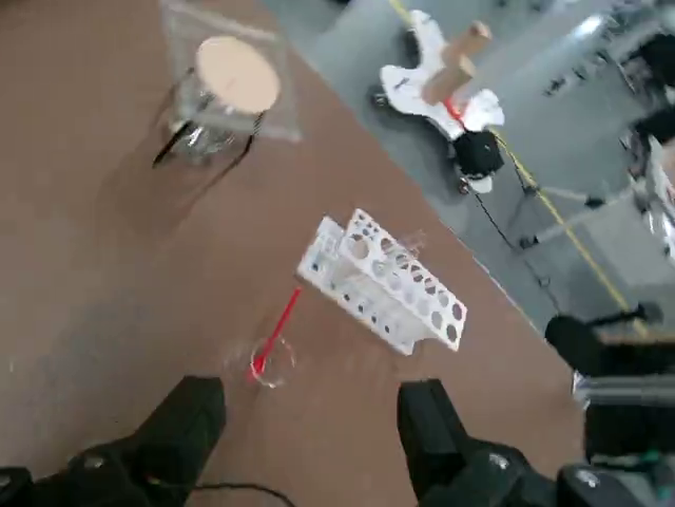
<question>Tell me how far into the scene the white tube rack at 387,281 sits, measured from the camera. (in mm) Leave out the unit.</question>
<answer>506</answer>
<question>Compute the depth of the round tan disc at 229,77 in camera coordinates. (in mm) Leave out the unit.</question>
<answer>390</answer>
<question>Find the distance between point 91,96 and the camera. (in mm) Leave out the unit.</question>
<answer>432</answer>
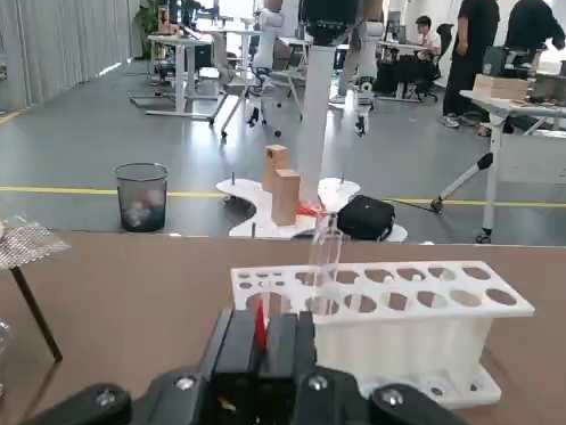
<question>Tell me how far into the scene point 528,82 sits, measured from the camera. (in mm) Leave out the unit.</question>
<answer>2195</answer>
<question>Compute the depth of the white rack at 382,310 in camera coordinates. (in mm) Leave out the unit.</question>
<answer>308</answer>
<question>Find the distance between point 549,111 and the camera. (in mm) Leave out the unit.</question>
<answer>1993</answer>
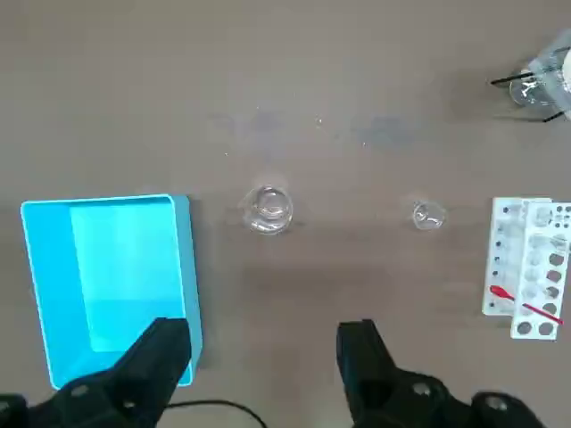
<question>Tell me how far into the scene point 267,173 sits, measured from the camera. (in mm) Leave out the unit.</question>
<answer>616</answer>
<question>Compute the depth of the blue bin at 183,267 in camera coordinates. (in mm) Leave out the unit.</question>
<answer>572</answer>
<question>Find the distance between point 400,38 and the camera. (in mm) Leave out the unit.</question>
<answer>576</answer>
